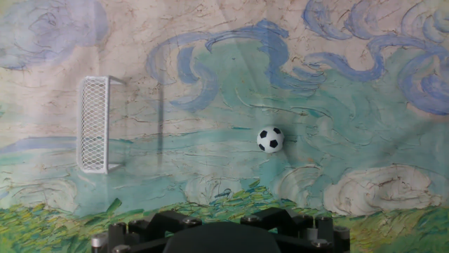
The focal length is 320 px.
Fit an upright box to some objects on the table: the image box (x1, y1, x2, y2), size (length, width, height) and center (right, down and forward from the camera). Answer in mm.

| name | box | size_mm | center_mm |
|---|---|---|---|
| white toy soccer goal | [76, 76, 126, 174] | [123, 75, 61] | [-155, -2, 392] |

